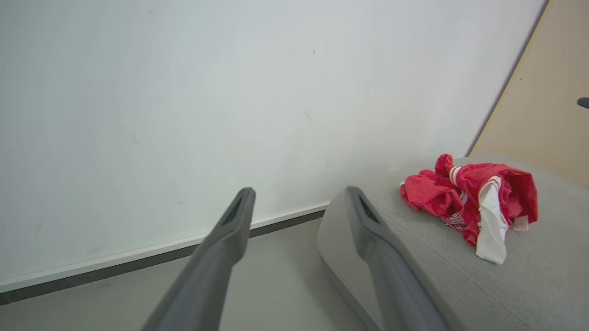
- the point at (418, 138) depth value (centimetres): 105.4
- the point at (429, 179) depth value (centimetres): 46.3
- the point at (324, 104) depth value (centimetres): 67.0
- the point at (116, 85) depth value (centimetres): 39.6
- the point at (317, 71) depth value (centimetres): 60.1
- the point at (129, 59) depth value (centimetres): 38.9
